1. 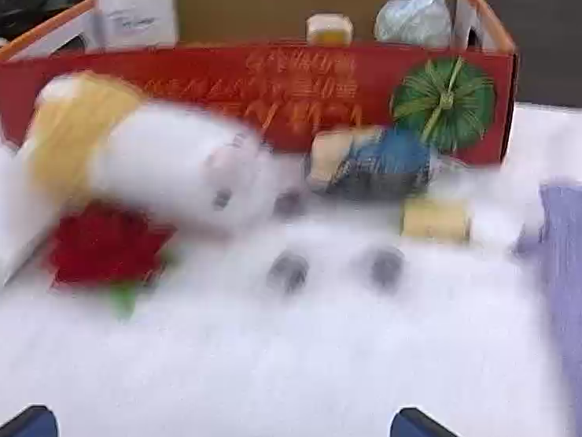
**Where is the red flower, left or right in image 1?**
left

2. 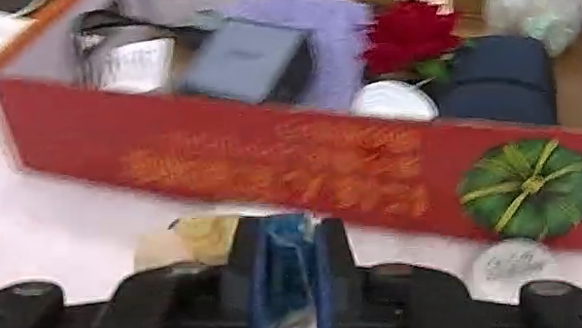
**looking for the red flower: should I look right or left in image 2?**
right

